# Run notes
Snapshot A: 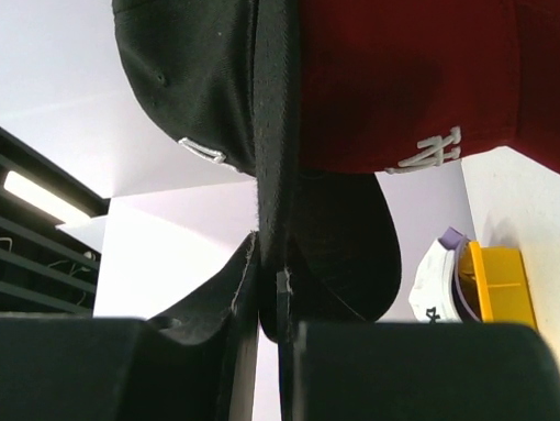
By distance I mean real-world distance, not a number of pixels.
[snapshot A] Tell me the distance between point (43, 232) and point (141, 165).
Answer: 186.3 centimetres
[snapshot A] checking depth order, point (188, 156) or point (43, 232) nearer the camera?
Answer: point (188, 156)
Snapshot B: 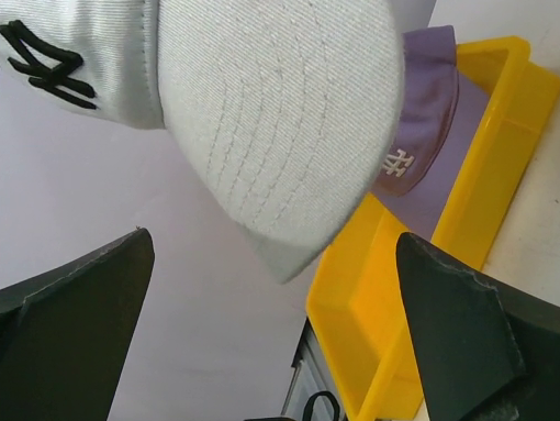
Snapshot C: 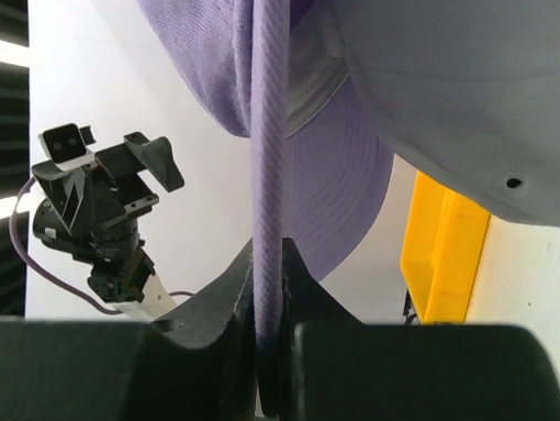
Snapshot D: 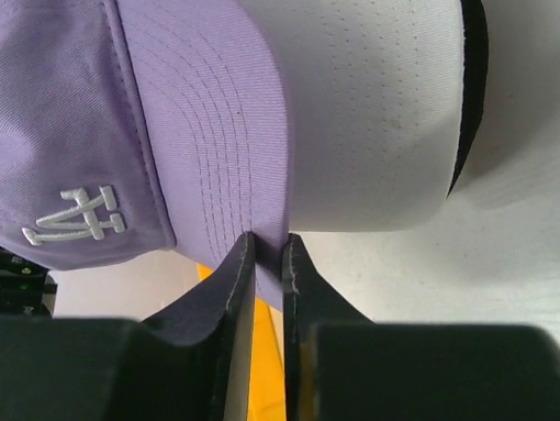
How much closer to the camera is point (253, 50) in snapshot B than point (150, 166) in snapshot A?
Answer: 98.7 centimetres
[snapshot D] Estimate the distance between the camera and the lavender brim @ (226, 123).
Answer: 14.1 centimetres
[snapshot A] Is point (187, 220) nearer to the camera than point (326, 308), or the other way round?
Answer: point (326, 308)
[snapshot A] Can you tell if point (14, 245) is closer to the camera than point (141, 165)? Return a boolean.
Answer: false
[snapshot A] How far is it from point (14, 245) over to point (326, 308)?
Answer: 272.4 centimetres
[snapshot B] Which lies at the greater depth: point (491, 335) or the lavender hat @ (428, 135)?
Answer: the lavender hat @ (428, 135)
